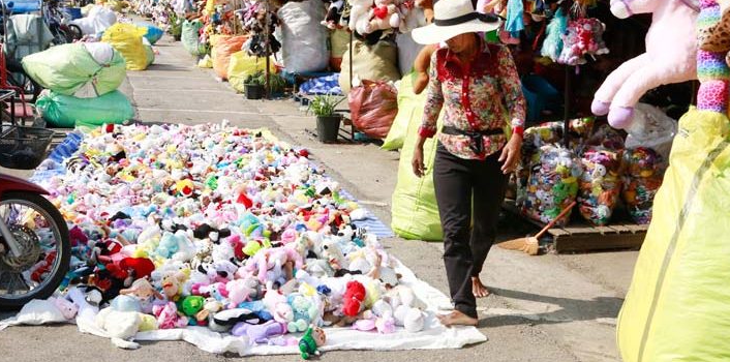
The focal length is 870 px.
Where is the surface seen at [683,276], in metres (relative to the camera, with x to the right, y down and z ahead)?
(1.29, 0.39, 3.62)

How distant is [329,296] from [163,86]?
478 inches

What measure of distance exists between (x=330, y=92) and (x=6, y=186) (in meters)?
9.37

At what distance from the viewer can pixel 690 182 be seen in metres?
3.75

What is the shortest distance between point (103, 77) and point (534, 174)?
6344mm

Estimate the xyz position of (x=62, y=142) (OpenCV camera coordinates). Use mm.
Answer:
(-3309, -423, 9368)

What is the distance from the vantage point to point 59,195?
693cm

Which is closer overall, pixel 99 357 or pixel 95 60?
pixel 99 357

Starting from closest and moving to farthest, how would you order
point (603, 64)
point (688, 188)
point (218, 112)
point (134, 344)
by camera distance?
point (688, 188) < point (134, 344) < point (603, 64) < point (218, 112)

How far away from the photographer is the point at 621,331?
4163 mm

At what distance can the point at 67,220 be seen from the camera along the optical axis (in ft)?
19.3

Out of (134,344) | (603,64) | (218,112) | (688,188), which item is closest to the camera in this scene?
(688,188)

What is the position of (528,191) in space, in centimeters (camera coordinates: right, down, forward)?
(126, 8, 677)

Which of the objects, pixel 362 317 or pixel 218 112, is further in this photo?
pixel 218 112

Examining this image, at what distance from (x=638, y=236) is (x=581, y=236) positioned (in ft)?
1.51

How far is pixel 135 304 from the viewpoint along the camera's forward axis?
190 inches

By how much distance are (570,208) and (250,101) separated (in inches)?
361

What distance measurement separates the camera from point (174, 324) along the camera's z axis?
482 cm

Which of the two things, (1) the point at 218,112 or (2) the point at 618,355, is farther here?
(1) the point at 218,112

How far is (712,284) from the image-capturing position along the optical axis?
11.6 feet

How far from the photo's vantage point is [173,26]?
2971 cm

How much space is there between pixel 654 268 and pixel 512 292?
6.39 ft

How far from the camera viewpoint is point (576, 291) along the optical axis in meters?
5.79
